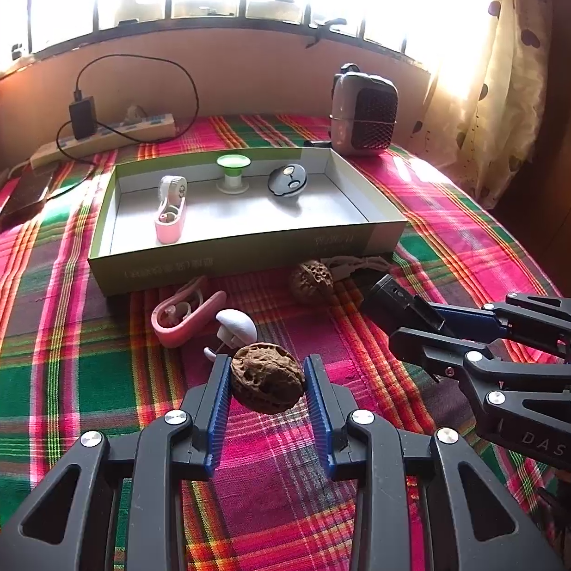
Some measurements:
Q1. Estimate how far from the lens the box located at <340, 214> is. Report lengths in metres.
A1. Roughly 0.264 metres from the viewpoint.

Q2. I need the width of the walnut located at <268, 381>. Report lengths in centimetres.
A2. Looks like 2.8 centimetres.

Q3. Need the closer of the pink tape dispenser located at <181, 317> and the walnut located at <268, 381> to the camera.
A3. the walnut

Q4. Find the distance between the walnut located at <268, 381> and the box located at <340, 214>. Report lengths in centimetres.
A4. Around 20.6 centimetres, point to point.

